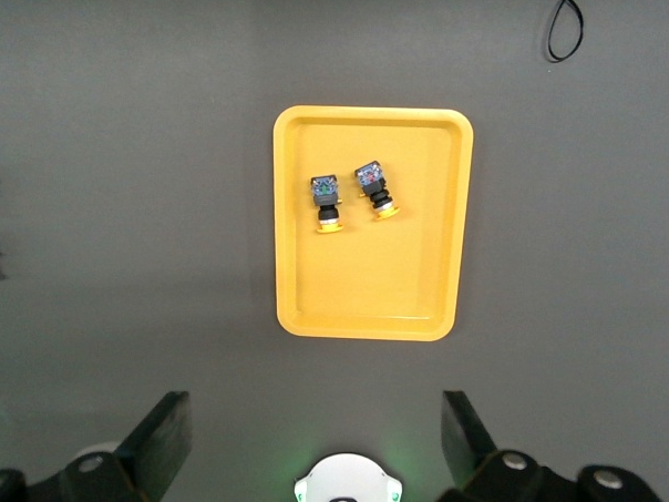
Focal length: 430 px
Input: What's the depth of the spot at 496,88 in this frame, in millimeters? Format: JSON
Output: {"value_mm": 572}
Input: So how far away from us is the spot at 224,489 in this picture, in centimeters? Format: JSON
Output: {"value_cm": 78.8}
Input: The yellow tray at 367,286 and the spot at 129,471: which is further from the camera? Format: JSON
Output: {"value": "yellow tray at 367,286"}
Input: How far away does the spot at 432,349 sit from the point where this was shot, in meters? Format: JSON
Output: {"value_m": 0.683}
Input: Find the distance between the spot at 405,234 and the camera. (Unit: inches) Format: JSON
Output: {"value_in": 24.9}
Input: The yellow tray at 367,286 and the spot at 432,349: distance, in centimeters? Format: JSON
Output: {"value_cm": 15.1}
